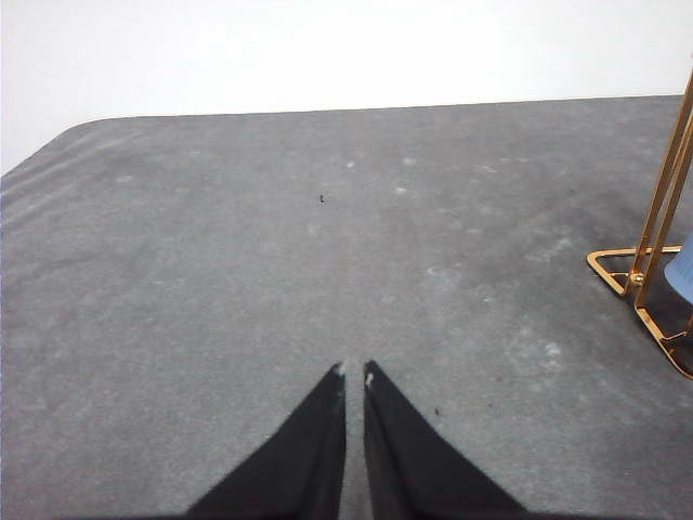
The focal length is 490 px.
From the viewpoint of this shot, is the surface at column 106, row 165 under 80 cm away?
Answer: yep
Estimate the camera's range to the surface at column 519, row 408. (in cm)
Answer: approximately 25.7 cm
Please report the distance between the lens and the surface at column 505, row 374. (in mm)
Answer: approximately 277 mm
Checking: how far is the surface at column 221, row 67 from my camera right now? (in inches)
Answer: approximately 26.0 in
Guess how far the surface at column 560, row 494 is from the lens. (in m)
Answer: approximately 0.218 m
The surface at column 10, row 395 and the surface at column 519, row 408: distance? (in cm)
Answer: approximately 27.8 cm
